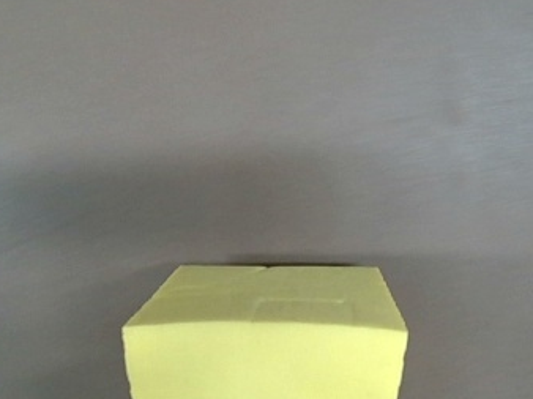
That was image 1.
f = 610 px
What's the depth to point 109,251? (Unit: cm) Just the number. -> 21.4
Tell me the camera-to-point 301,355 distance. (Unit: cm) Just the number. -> 12.8
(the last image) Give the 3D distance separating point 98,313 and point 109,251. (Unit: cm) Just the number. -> 2.2
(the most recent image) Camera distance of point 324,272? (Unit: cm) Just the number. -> 17.6
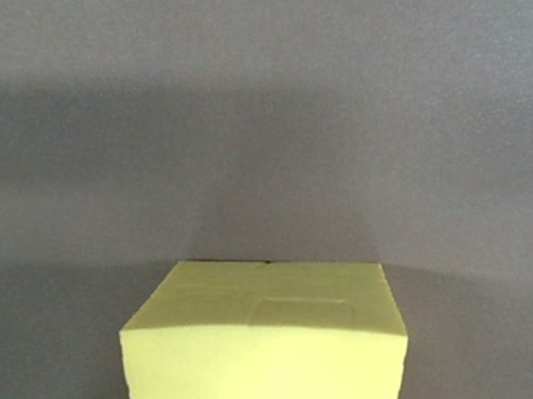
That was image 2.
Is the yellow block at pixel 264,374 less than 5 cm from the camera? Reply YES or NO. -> NO
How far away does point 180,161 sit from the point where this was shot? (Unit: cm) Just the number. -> 18.6
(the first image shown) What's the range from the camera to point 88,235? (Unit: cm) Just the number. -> 21.4
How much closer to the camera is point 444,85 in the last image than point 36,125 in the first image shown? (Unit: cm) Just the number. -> 4.2
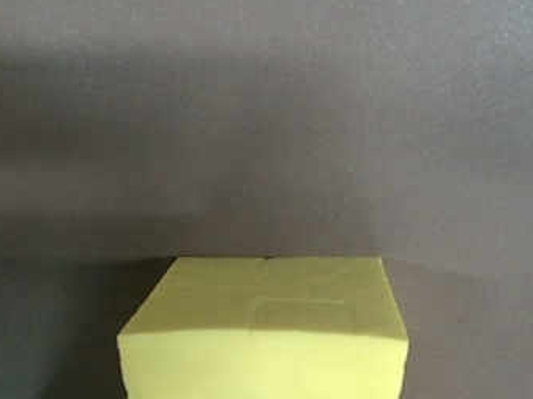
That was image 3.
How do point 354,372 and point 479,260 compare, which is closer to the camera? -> point 354,372
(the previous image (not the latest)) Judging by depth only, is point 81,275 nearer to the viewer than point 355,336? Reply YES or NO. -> NO
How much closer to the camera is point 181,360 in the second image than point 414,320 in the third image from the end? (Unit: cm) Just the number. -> 7.8
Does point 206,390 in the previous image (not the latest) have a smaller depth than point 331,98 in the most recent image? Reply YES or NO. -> YES
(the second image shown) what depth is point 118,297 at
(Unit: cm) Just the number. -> 19.7
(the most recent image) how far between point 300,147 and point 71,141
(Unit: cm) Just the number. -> 6.8
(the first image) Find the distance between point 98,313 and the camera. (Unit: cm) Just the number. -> 21.5
